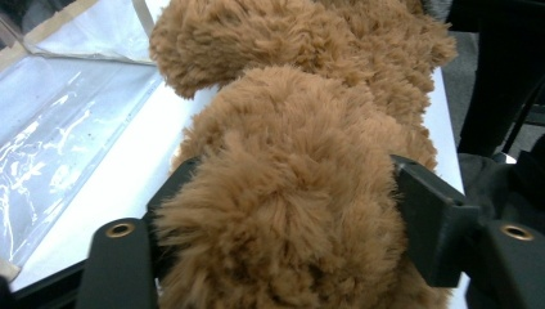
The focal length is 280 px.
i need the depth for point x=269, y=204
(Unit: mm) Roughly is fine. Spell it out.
seventy-two millimetres
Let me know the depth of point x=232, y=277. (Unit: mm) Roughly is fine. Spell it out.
sixty-six millimetres
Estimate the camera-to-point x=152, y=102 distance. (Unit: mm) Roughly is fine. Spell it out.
two hundred eighty-five millimetres
